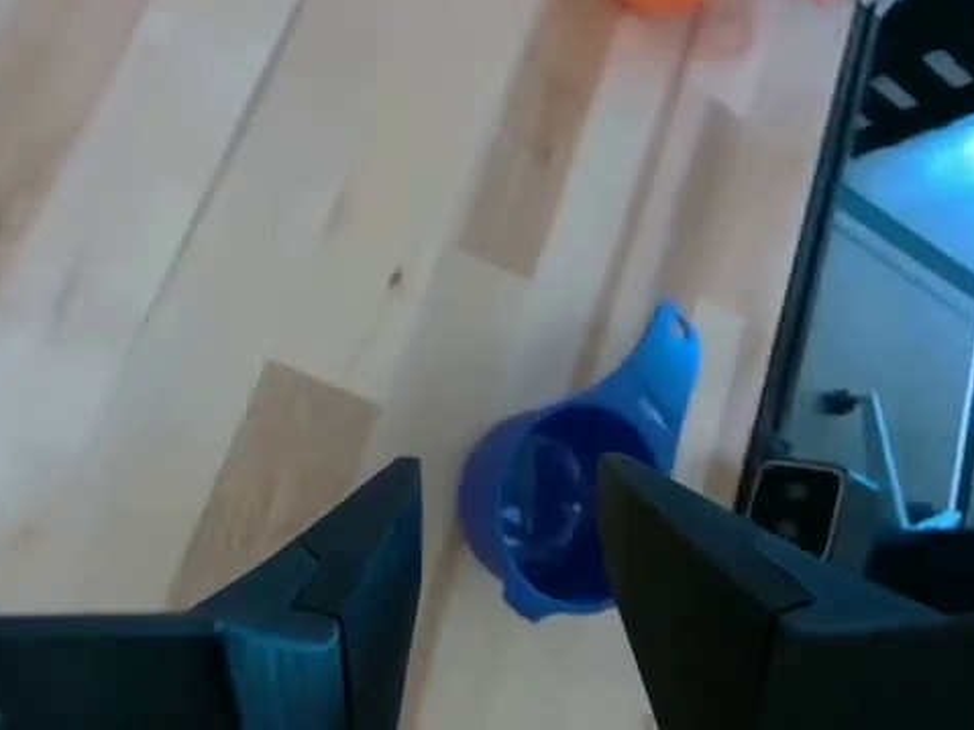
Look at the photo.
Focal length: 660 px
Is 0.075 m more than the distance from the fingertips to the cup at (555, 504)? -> No.
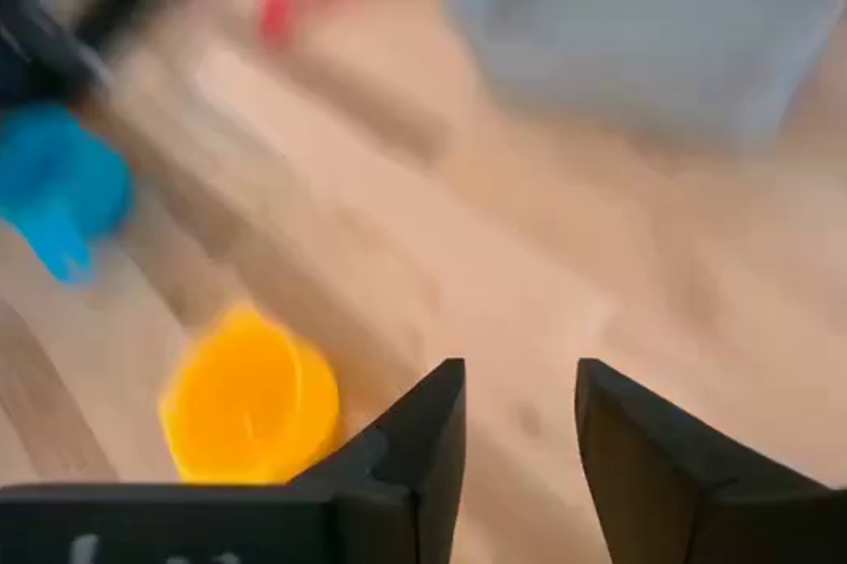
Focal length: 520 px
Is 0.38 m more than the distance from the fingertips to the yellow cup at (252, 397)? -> Yes.
